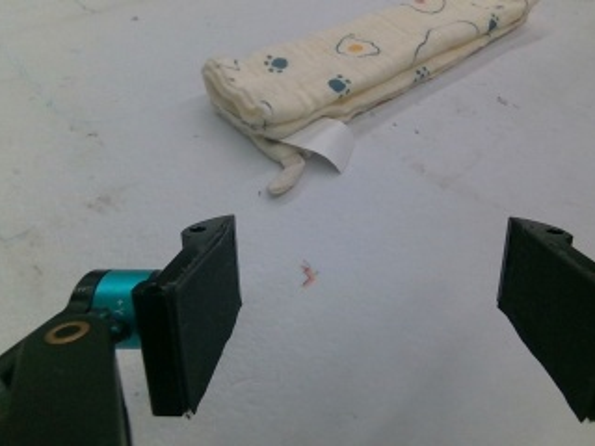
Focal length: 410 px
Could you estimate how far the white label at pixel (326, 144) is from the camera (centimeters)? A rough figure will do.
around 22 cm
How far away from the viewer does the point at (532, 253) sit (centimeters)? A rough figure will do.
around 9 cm
Depth estimate for the point at (41, 255), please. Answer in centimeters. A rough figure will do.
around 19 cm
What depth does the camera see the point at (194, 283) at (centimeters)? A rough figure will do.
around 8 cm
What is the distance between the camera and the point at (93, 184) (centimeters)? A rough figure will do.
around 21 cm
Can you see whether the cloth at pixel (359, 56) or the point at (4, 381) is farther from the camera?
the cloth at pixel (359, 56)
Hey, which is nearer the camera, the point at (482, 424) or the point at (145, 367)?
the point at (145, 367)
